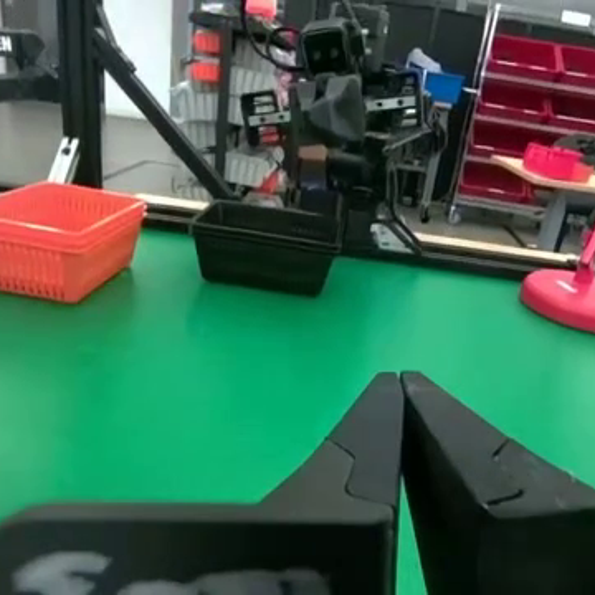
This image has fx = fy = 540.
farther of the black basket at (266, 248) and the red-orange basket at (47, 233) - The black basket.
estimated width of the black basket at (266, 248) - 13.9 cm.
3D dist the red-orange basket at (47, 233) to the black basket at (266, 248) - 19.2 cm.
